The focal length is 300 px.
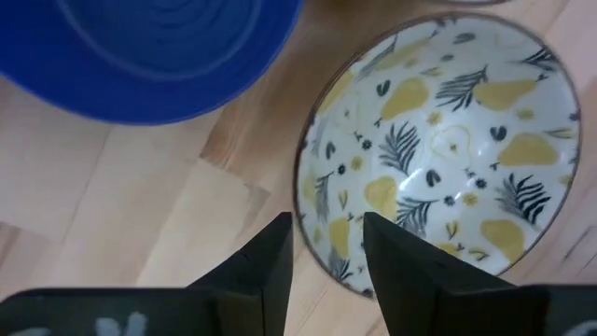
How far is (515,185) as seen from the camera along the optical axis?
0.137m

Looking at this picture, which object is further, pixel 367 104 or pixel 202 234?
pixel 202 234

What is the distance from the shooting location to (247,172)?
6.28 inches

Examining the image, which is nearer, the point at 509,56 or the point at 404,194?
the point at 509,56

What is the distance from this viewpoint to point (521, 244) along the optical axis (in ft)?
0.430

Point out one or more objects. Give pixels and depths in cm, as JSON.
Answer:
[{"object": "floral mini bowl", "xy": [438, 140], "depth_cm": 15.4}]

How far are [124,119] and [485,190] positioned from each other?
0.160m

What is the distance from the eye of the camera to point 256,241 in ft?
0.266

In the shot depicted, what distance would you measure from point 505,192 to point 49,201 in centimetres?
22.3

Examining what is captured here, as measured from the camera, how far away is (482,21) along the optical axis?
0.099 meters

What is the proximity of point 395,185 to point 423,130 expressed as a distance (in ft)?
0.103

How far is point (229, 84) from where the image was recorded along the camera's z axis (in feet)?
0.388

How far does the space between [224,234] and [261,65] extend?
99 millimetres

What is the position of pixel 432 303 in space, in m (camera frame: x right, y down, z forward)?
(0.027, 0.027, 0.062)

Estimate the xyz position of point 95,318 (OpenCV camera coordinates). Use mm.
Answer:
(-25, 18, 36)

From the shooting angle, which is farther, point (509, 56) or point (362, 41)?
point (362, 41)

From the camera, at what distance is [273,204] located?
0.549 feet

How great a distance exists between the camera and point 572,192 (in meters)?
0.191
